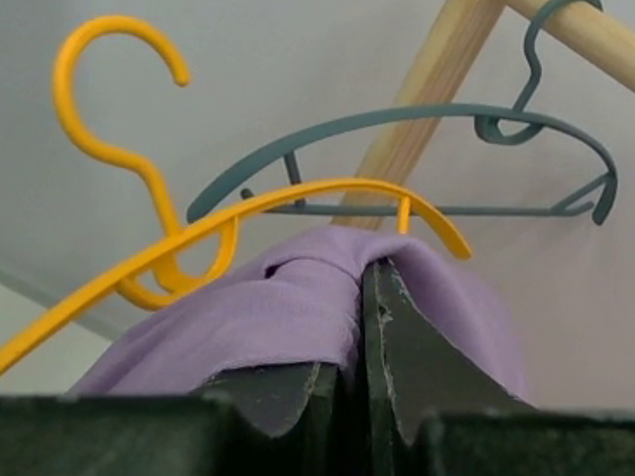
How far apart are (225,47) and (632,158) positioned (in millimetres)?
380

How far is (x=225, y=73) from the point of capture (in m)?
0.633

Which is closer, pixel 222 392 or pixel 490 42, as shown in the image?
pixel 222 392

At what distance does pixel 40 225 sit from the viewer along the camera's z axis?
0.789 m

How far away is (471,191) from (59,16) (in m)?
0.426

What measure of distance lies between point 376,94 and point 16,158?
1.330 feet

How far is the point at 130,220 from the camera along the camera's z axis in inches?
29.61

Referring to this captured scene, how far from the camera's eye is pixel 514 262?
65.8cm

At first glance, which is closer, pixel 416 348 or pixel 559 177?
pixel 416 348

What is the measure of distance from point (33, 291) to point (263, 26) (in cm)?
43.3

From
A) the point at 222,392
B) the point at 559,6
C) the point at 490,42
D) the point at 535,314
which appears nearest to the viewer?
the point at 222,392

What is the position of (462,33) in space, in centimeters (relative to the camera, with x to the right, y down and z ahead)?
(9.8, -13.8, 44.1)

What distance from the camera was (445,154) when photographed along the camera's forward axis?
2.030 ft

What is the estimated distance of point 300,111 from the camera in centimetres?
63.3

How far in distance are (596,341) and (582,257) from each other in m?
0.102

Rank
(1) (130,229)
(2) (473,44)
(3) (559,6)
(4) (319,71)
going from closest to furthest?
(3) (559,6)
(2) (473,44)
(4) (319,71)
(1) (130,229)

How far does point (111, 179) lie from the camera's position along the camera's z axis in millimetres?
731

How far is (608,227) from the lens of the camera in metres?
0.615

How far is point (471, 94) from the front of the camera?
585mm

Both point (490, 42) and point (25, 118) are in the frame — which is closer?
point (490, 42)

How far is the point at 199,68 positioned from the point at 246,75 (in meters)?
0.046

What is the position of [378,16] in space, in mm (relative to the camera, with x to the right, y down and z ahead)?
(52, -191, 567)

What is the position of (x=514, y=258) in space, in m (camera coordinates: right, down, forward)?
(0.194, 0.020, 0.656)
